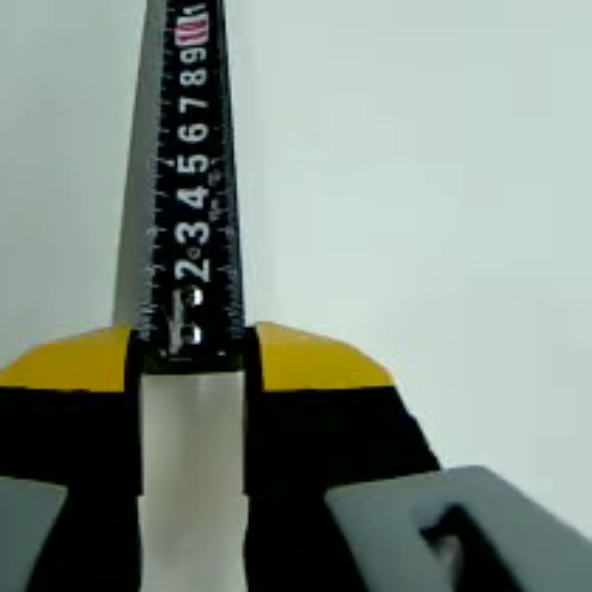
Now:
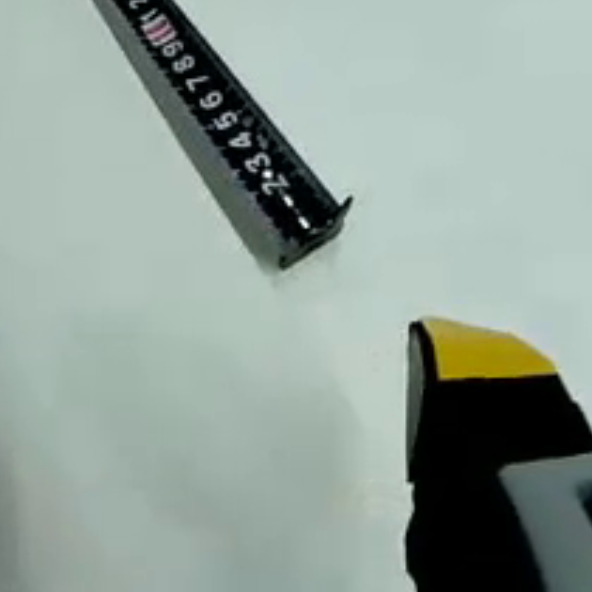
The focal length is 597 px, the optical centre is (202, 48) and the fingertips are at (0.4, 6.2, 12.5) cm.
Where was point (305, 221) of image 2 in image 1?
[197, 333]
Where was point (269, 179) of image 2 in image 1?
[191, 258]
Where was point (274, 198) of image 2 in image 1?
[179, 286]
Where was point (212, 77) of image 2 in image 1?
[211, 108]
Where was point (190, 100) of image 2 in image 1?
[169, 120]
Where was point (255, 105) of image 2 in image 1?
[231, 164]
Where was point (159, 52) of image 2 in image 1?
[176, 52]
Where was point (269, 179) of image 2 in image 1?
[191, 258]
